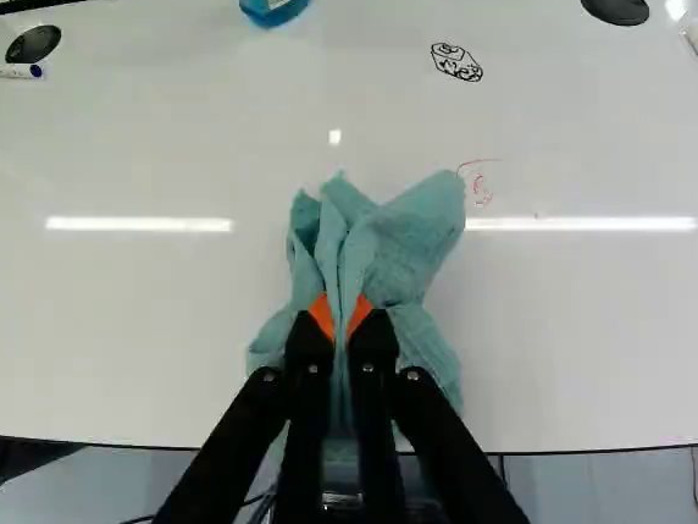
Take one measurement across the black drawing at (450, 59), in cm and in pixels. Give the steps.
Real size ≈ 7.1 cm
Opposite edges: (431, 49), (482, 75)
Apparent size = √((482 - 431)² + (75 - 49)²) = 57 px
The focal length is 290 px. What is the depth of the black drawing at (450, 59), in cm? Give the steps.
Depth = focal length × real size / apparent size = 290 × 7.1 / 57 = 36.1 cm
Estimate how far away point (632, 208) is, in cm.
27.2
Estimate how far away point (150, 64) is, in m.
0.382
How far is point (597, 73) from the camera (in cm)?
33.0
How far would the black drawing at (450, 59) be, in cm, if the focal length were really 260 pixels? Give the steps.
Depth = focal length × real size / apparent size = 260 × 7.1 / 57 = 32.4 cm
